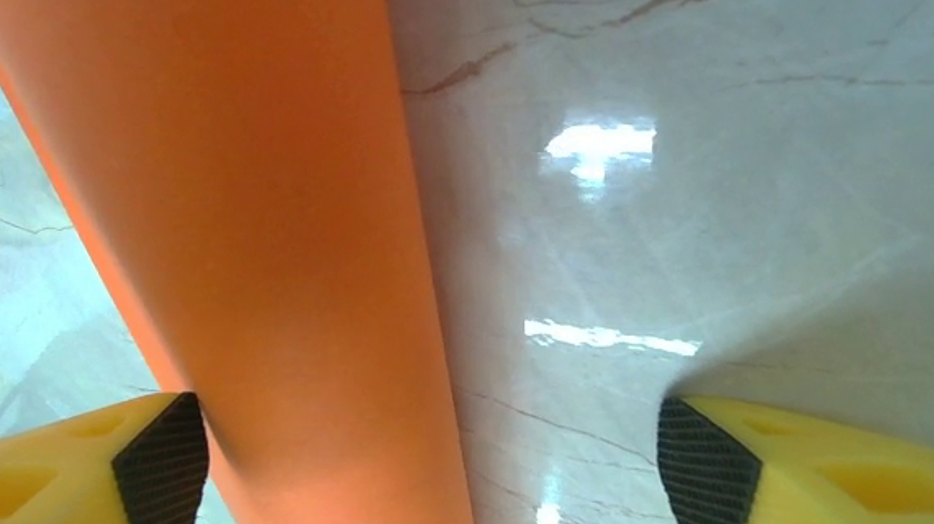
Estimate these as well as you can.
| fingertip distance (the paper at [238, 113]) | 2 inches |
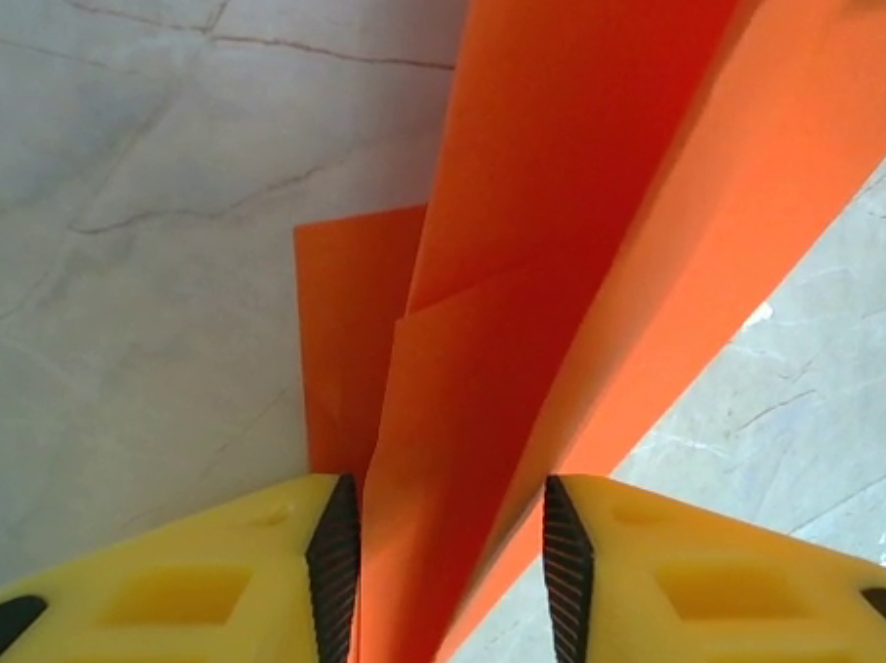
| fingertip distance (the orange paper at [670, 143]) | 2 inches |
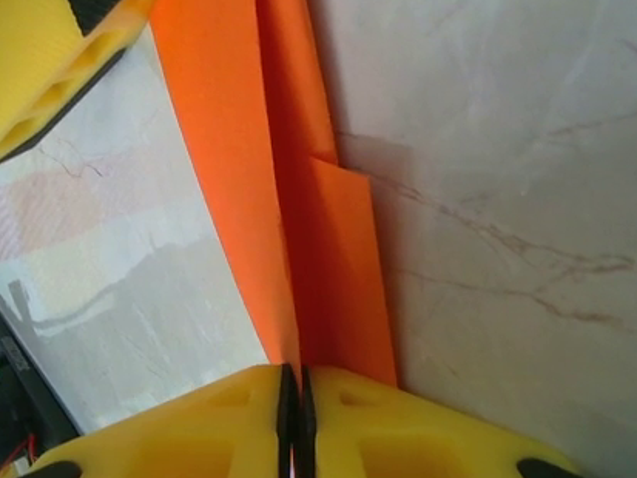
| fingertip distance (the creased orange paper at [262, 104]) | 2 inches |
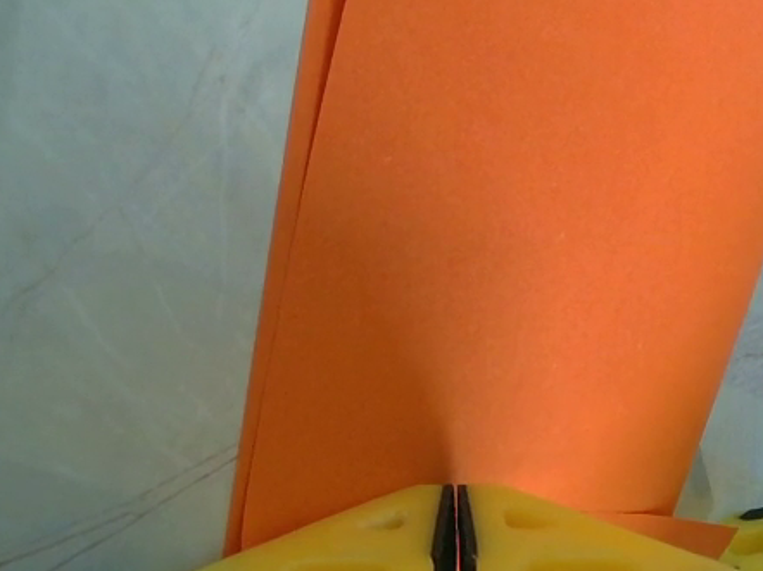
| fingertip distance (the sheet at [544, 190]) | 2 inches |
